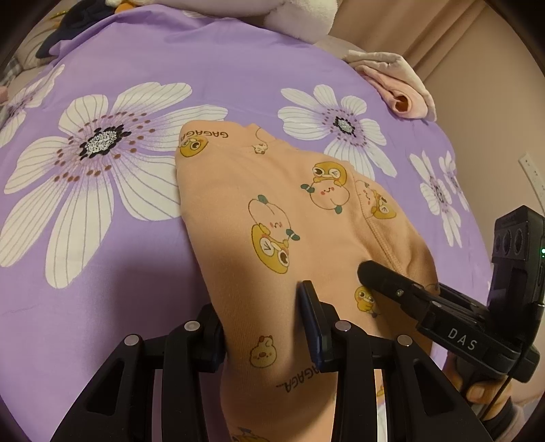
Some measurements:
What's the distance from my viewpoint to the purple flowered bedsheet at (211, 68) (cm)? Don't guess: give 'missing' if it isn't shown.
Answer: 23.7 cm
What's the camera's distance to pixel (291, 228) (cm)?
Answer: 12.8 cm
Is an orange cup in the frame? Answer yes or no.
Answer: no
